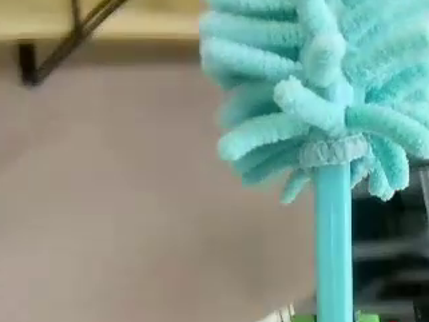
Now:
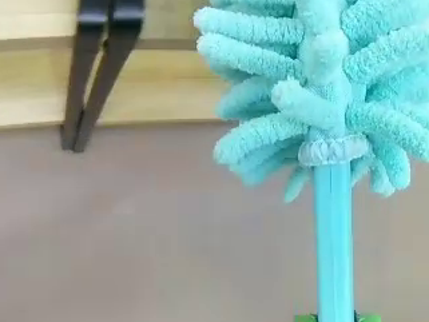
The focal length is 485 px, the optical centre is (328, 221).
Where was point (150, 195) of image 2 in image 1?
[84, 119]
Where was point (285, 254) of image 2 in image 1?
[182, 161]
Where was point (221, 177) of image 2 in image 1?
[131, 104]
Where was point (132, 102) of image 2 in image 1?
[105, 23]
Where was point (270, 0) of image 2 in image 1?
moved
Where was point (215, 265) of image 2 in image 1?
[135, 171]
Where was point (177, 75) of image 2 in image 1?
[129, 8]
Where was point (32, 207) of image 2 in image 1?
out of view
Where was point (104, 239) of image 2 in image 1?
[54, 154]
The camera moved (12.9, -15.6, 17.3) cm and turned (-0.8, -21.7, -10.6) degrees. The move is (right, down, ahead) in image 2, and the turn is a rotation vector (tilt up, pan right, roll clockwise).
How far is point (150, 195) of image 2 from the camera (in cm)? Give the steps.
In image 1: (84, 119)
Lens distortion: too large to triangulate
Depth by eye ≈ 49.0 cm
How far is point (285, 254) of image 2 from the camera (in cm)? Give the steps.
In image 1: (182, 161)
Lens distortion: too large to triangulate
Depth by eye ≈ 57.8 cm
